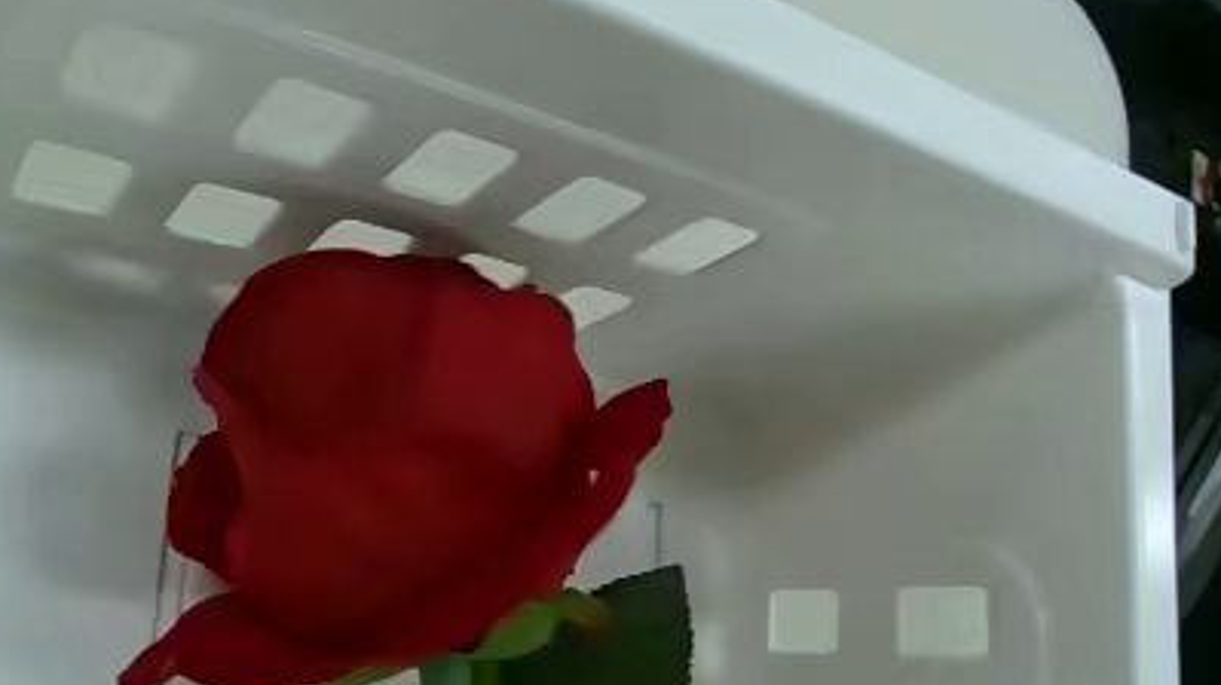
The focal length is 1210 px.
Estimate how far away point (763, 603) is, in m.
0.285
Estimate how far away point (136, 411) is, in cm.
21.8
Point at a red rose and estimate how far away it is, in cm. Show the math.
Pixel: (362, 460)
Edge pixels: (365, 663), (464, 266)
Apparent size = sqrt((464 - 365)^2 + (663 - 266)^2) = 409 px
Actual size ≈ 6.6 cm
Distance from the camera = focal length * actual size / apparent size = 1210 * 6.6 / 409 = 19.5 cm
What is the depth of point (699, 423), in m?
0.292
